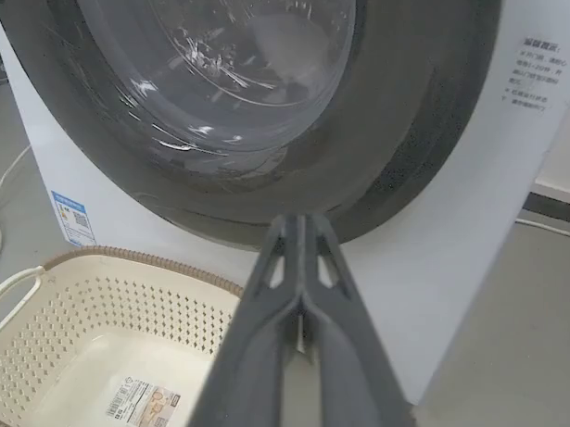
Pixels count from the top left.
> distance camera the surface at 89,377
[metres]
Looks like 0.639 m.
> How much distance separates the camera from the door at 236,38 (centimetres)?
Close to 47.2 cm.
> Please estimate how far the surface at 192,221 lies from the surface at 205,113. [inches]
About 4.9 in.
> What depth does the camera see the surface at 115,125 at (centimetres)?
Somewhere near 52.2 cm.
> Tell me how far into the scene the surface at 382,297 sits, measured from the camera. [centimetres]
Depth: 51.4 cm.
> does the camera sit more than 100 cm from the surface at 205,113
No.
